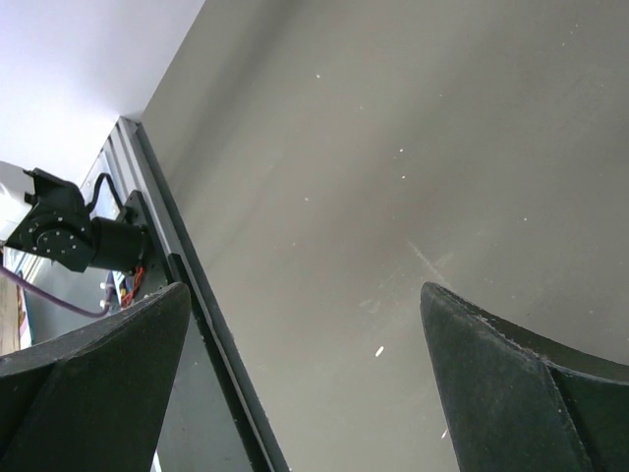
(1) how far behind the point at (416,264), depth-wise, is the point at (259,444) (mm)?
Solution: 61 mm.
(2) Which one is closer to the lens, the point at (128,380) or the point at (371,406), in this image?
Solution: The point at (128,380).
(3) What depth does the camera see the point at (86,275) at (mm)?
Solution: 614 mm.
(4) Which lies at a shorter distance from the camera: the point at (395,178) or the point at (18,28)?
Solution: The point at (395,178).
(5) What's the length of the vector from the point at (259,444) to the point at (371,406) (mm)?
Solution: 118 mm.
